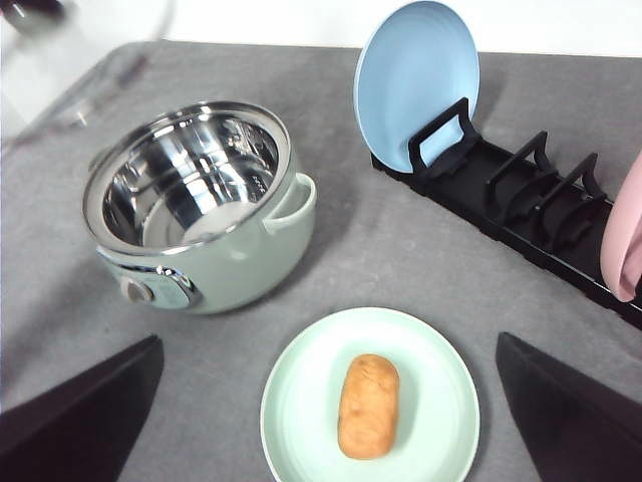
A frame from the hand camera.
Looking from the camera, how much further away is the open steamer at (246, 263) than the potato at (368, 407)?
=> Roughly 7.7 centimetres
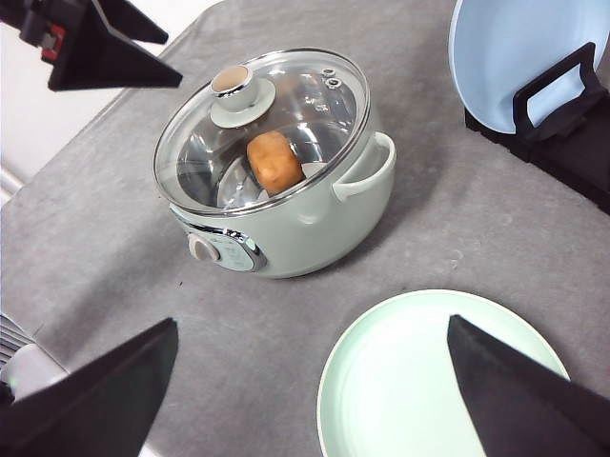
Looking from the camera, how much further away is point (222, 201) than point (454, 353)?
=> Roughly 40.4 centimetres
